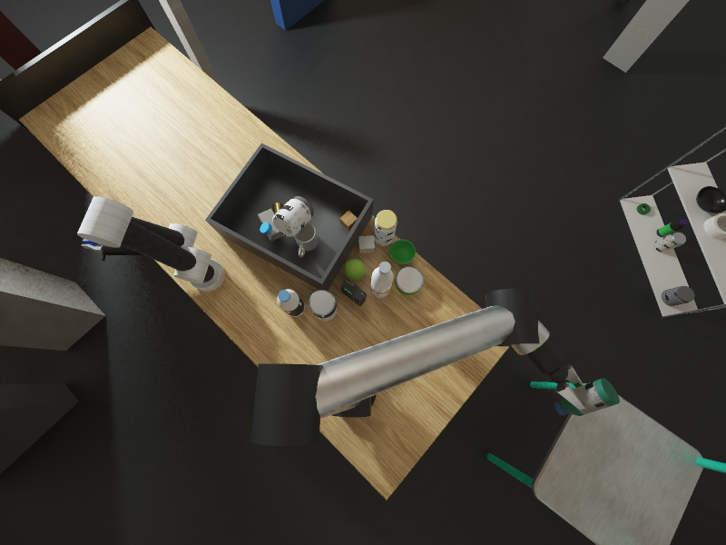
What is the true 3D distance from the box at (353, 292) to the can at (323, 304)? Approx. 0.094m
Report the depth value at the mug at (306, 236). Approx. 1.167m
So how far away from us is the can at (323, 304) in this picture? Approx. 1.001m
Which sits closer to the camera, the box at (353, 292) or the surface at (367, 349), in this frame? The surface at (367, 349)
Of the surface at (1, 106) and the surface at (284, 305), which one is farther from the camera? The surface at (1, 106)
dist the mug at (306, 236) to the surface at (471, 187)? Approx. 1.151m
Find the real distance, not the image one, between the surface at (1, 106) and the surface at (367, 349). Approx. 1.539m
